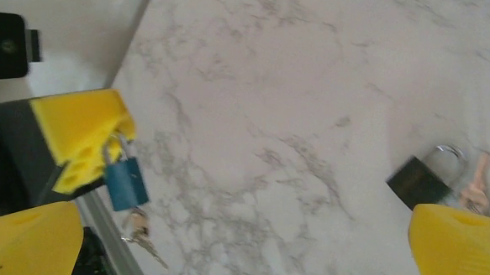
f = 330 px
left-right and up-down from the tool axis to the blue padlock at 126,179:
Left by 5.9 cm, down by 3.6 cm.
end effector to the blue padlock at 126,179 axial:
6.1 cm.
